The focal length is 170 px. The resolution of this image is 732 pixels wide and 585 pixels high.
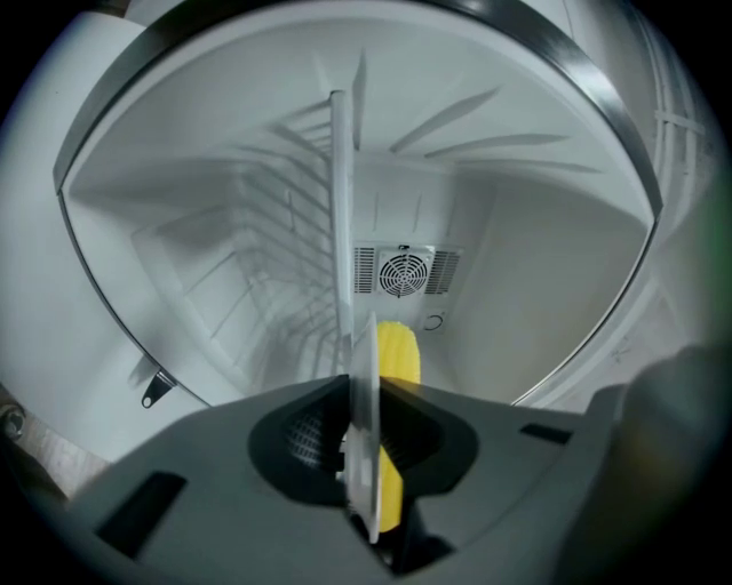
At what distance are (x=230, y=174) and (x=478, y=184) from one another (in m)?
0.334

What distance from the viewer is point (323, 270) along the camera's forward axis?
27.5cm

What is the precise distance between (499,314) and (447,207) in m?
0.178

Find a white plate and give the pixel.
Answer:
(364, 457)

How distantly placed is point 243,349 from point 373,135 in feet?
0.994

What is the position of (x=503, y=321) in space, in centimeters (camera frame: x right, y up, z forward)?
(20.3, -4.2, 21.2)

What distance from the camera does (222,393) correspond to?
6.54 inches

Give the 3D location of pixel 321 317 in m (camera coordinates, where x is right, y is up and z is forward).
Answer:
(-0.087, -0.049, 0.338)

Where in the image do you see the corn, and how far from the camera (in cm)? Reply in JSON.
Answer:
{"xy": [396, 354], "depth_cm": 13.4}

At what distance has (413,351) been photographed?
0.139 metres

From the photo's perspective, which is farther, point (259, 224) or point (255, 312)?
point (255, 312)

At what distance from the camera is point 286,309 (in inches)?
12.66

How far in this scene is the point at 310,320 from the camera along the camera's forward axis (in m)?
0.344

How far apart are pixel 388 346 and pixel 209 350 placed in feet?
0.669

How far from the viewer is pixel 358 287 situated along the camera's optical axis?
0.299 metres

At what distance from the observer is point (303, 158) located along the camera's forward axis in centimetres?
17.3

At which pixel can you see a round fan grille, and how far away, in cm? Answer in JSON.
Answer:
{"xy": [404, 274], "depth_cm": 27.1}

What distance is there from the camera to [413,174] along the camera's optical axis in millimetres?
194

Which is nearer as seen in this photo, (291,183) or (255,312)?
(291,183)

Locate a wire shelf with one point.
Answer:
(275, 269)

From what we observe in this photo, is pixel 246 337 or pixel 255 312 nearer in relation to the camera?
pixel 246 337
